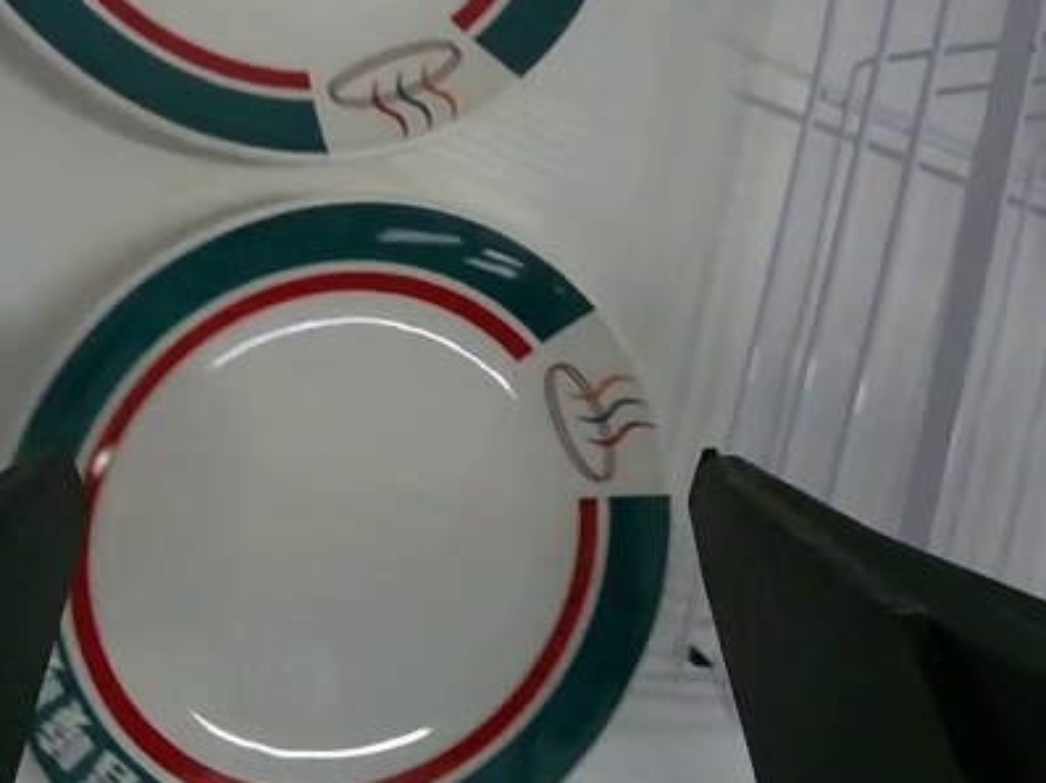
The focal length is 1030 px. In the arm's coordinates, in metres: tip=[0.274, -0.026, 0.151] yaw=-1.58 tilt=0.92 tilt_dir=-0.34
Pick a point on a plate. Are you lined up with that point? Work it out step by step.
Plate: at (361, 437)
Where the gripper would land if lowered straight down: (198, 408)
Offset right in the image ≈ 0.047 m
Offset up in the image ≈ -0.011 m
Image right, in the arm's axes = (cos(yaw), sin(yaw)) = (cos(-1.58), sin(-1.58)) = (-0.009, -1.000)
Image up, in the arm's axes = (-sin(yaw), cos(yaw)) = (1.000, -0.009)
Move = offset right × image right + offset up × image up = 0.047 × (-0.009, -1.000) + (-0.011) × (1.000, -0.009) = (-0.011, -0.047) m
Target = tip + move = (0.274, -0.026) + (-0.011, -0.047) = (0.263, -0.073) m
Length of the move = √((-0.011)² + (-0.047)²) = 0.048 m
Lined up (within 0.02 m)? 0.048 ≥ 0.02, so no
